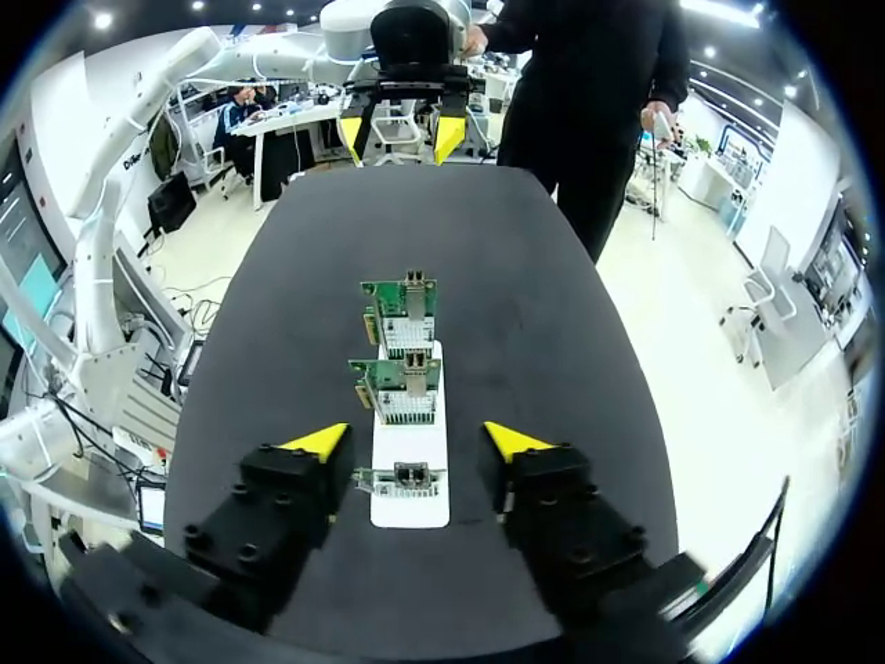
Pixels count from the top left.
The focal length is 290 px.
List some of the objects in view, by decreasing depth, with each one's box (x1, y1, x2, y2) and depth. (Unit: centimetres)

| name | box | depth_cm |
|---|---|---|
| white desk | [481, 72, 519, 104] | 351.5 |
| white office chair | [199, 147, 245, 201] | 213.2 |
| white office chair | [371, 100, 425, 166] | 207.9 |
| white desk | [232, 100, 340, 210] | 156.0 |
| green circuit board | [361, 271, 437, 318] | 25.5 |
| green circuit board | [350, 351, 441, 425] | 23.3 |

